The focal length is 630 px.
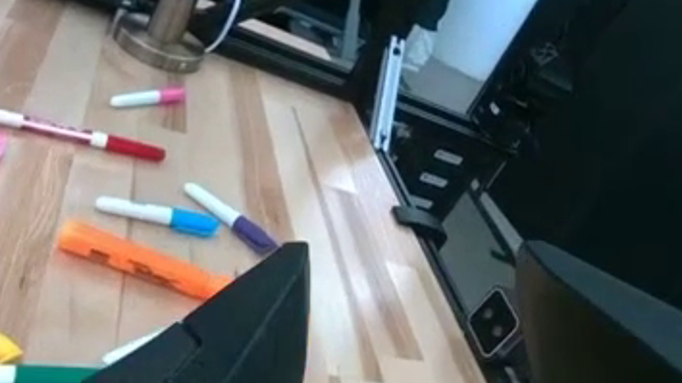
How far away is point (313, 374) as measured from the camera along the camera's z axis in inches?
15.88

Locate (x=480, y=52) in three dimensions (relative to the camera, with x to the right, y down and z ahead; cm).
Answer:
(83.0, -82.3, 364.5)

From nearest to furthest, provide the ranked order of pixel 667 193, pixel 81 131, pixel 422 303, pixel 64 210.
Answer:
pixel 64 210, pixel 81 131, pixel 422 303, pixel 667 193

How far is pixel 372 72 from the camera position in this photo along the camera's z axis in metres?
0.807

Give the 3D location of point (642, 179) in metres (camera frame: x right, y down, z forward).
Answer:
(1.142, -0.044, 2.317)

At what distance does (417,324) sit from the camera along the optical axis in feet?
1.645

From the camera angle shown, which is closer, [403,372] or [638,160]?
[403,372]

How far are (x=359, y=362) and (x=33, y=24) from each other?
0.446 meters

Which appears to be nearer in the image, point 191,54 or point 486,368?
point 486,368

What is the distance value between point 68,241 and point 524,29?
3.219m

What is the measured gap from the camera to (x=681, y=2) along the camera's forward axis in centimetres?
230.6

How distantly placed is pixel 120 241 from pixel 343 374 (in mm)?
167

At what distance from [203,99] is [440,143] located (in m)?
0.381

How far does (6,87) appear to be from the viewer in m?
0.498

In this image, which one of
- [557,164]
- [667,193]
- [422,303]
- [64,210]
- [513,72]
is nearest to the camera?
[64,210]

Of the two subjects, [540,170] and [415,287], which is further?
[540,170]

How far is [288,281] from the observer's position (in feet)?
0.289

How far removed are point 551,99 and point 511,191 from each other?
206.7 cm

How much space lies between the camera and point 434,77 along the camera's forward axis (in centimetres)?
361.1

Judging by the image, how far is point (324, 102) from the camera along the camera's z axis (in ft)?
2.612

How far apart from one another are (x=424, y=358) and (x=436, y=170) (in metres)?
0.477

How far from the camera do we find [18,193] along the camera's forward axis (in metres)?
0.409

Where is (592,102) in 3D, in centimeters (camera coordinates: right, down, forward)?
(106.3, -37.4, 258.3)
